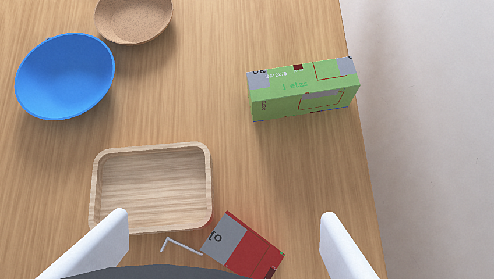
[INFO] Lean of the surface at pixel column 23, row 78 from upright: 33 degrees
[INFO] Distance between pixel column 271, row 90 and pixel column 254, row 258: 7.9 inches
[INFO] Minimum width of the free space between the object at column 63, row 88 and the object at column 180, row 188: 2.4 inches
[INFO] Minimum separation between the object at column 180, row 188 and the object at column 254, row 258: 0.7 inches
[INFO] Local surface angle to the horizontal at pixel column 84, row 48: 43 degrees
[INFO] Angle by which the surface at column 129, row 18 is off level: 0 degrees
